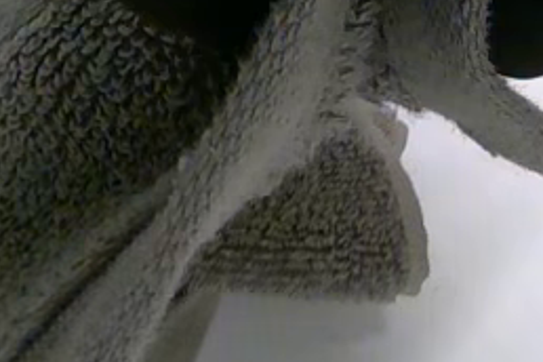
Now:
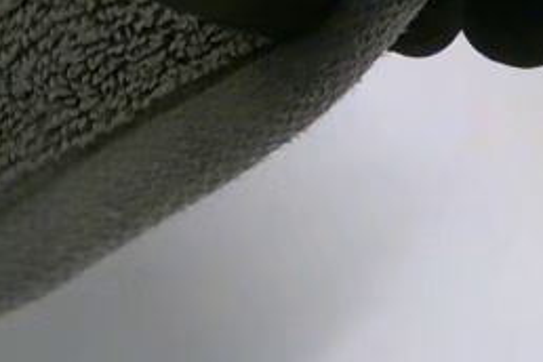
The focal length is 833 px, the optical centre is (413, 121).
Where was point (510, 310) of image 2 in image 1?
out of view
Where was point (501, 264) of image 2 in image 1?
out of view
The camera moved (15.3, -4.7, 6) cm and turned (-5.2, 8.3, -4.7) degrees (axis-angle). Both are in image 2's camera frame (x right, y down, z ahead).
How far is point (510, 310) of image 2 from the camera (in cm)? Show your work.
Same point in image 1: out of view, so can't triangulate
Depth by eye ≈ 47.1 cm
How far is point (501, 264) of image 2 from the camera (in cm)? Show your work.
Same point in image 1: out of view, so can't triangulate
Depth by eye ≈ 48.3 cm
